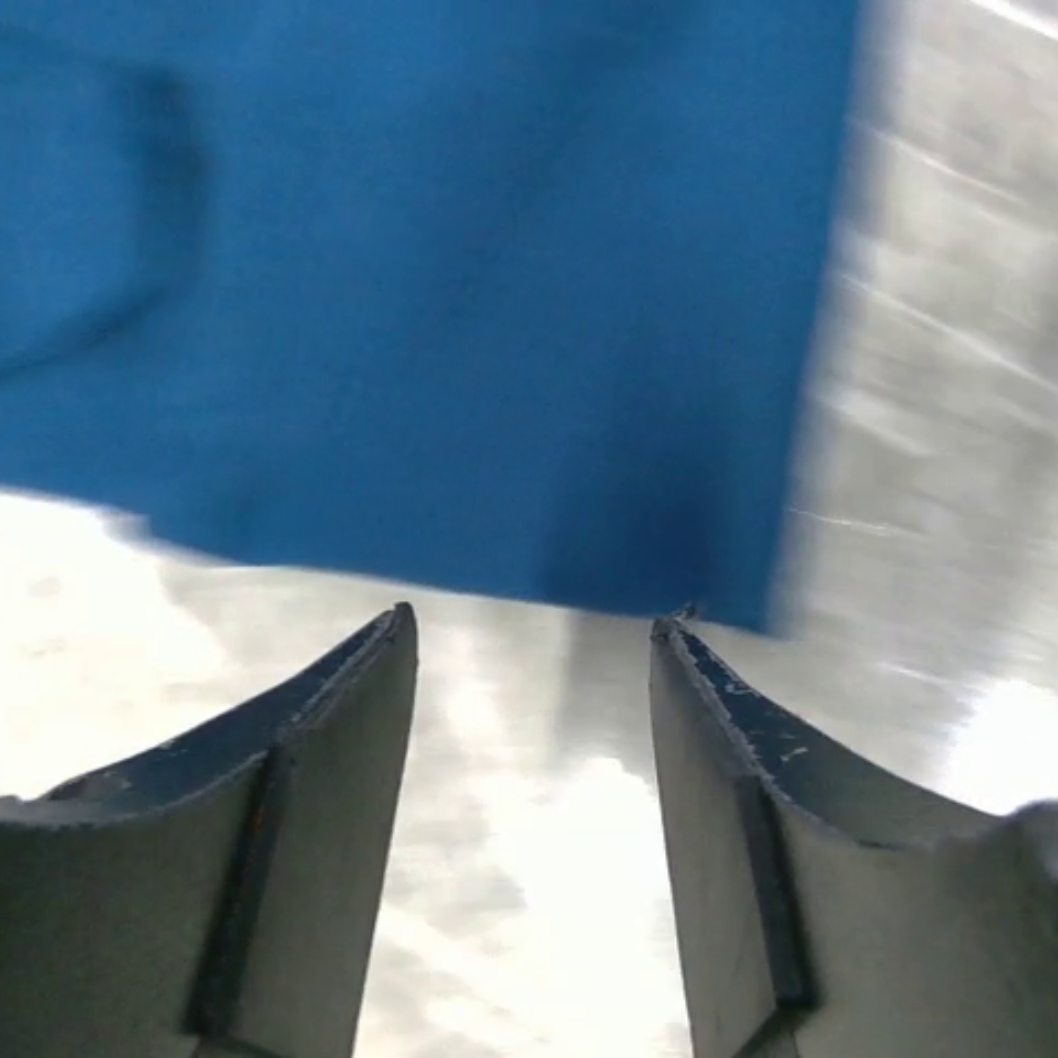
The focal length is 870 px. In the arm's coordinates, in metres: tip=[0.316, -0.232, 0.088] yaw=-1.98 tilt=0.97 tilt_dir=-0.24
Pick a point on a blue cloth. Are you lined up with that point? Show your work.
Blue cloth: pixel (428, 292)
Where the gripper would land if lowered vertically: (617, 624)
Error right in the picture ≈ -0.049 m
Error up in the picture ≈ 0.089 m
Picture right, in the arm's axes = (cos(yaw), sin(yaw)) = (cos(-1.98), sin(-1.98)) = (-0.398, -0.917)
Picture up, in the arm's axes = (-sin(yaw), cos(yaw)) = (0.917, -0.398)
Move = error right · picture right + error up · picture up = -0.049 · (-0.398, -0.917) + 0.089 · (0.917, -0.398) = (0.101, 0.010) m
Target = tip + move = (0.316, -0.232) + (0.101, 0.010) = (0.417, -0.222) m
Distance to move = √(0.101² + 0.010²) = 0.101 m
Lined up (within 0.02 m)? 0.101 ≥ 0.02, so no
